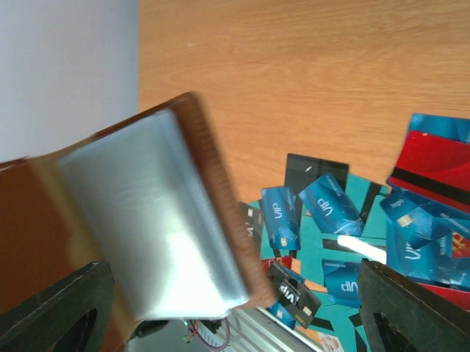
Suppose the black card seen at column 297, row 300 were placed in the red VIP card seen at column 433, row 164's spot. Would it appear larger in the camera image than it does now?

yes

To slide the red VIP card seen at column 433, row 164 horizontally in the image until it touches the black card seen at column 297, row 300, which way does the red VIP card seen at column 433, row 164 move, left or right?

left

Suppose the gripper picks items starting from the bottom of the frame and working up. Which of the red VIP card seen at column 433, row 164 or the black card seen at column 297, row 300 does it pick second?

the red VIP card

Sweeping across the image from its right edge, which of the black card seen at column 297, row 300 or the red VIP card seen at column 433, row 164 would the gripper draw level with first?

the red VIP card

Would the camera flash's light be weaker by the time it reached the red VIP card seen at column 433, row 164 than at the black card seen at column 297, row 300?

no

